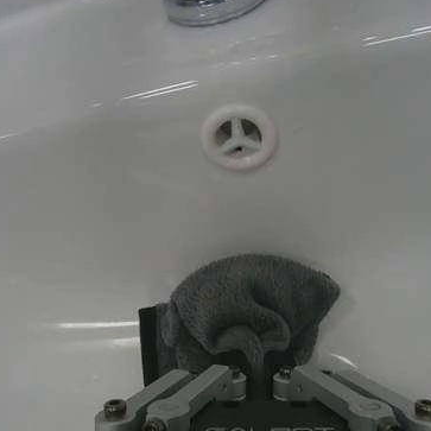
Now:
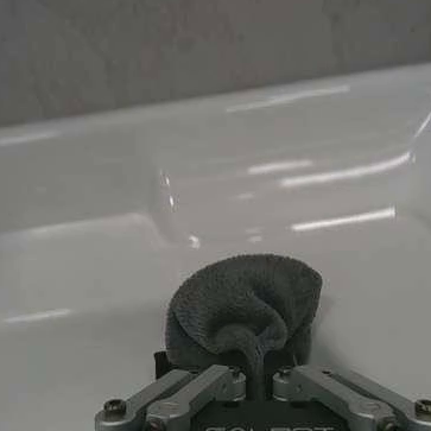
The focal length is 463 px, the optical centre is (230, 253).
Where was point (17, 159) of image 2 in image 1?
out of view
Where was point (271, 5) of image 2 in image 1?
out of view
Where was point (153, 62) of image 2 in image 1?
out of view
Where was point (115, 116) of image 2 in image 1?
out of view
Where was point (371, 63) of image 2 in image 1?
out of view
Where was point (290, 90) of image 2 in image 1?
out of view
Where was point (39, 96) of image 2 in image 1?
out of view
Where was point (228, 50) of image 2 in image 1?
out of view
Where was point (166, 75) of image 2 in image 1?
out of view
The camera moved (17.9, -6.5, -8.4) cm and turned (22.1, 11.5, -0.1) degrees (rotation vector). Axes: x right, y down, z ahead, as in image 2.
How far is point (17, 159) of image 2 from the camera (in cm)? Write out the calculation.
Match in image 1: out of view, so can't triangulate
Estimated depth: about 30.6 cm
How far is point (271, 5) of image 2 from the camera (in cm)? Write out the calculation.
Match in image 1: out of view, so can't triangulate
Estimated depth: about 29.1 cm
